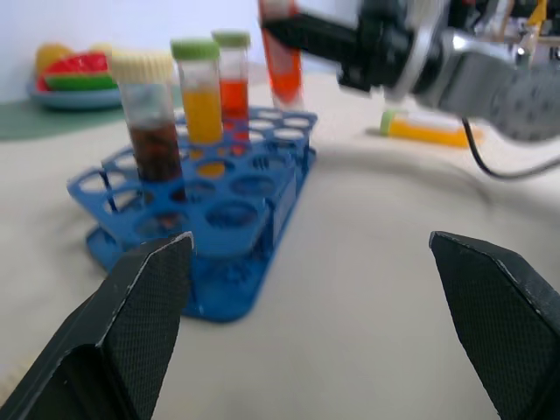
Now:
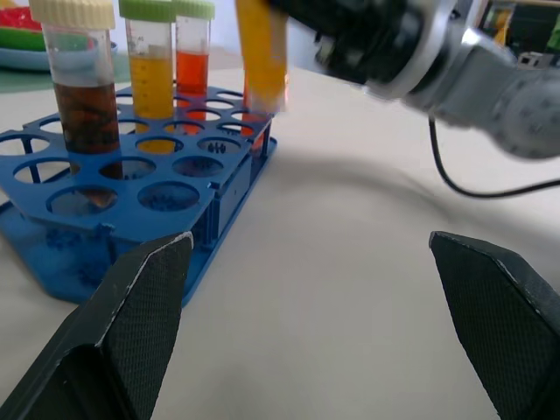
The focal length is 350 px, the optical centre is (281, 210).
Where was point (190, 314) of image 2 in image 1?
[256, 316]
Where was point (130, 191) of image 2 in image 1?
[196, 212]
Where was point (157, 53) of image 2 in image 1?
[204, 86]
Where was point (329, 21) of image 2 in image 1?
moved
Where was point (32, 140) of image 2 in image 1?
[109, 173]
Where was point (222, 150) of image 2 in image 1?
[267, 165]
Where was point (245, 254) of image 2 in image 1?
[299, 260]
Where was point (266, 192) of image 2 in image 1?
[312, 200]
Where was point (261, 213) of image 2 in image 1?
[309, 222]
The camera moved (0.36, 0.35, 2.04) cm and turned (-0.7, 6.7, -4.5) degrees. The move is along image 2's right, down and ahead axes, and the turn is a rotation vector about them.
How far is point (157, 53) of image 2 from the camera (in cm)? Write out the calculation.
Match in image 1: (204, 86)
Lens distortion: small
Without the rotation = (204, 86) rotated by (0.7, -6.7, 4.5) degrees = (170, 70)
Disparity in y = 70 - 53 = 17 px
Pixels from centre = 70 - 210 = -140 px
Depth = (focal length * move down - pixels from centre * move ahead) / disparity = (350 * 0.35 - (-140) * 2.04) / 17 = (122.5 - (-285.6)) / 17 = 408.1 / 17 = 24.0 cm
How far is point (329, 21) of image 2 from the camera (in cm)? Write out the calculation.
Match in image 1: it moved, so can't triangulate
Depth by eye ~ 19.6 cm
